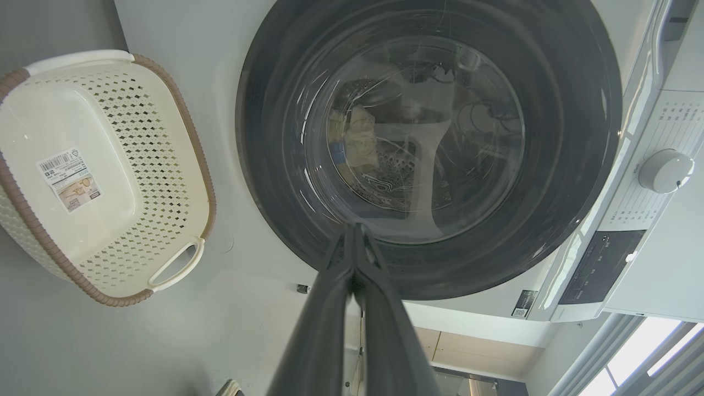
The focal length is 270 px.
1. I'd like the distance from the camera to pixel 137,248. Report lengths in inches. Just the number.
15.8
